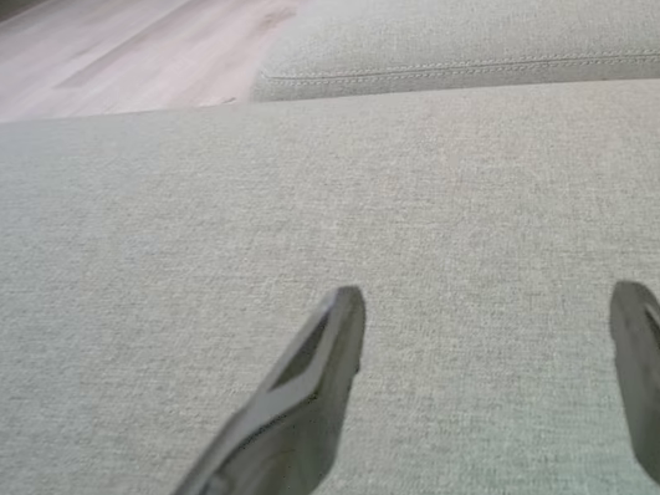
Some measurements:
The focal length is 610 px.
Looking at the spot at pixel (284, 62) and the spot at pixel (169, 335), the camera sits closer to the spot at pixel (169, 335).
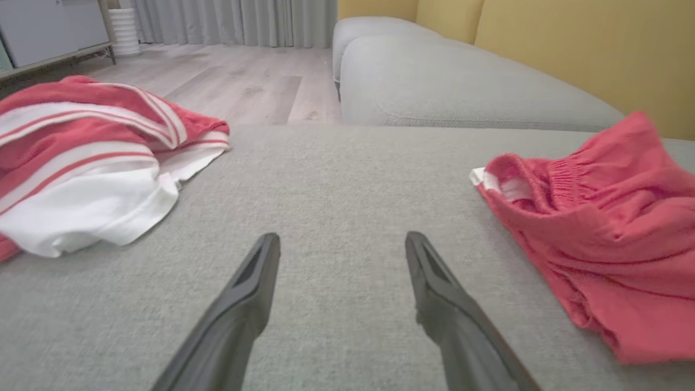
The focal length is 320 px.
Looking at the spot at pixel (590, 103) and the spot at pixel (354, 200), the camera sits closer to the spot at pixel (354, 200).
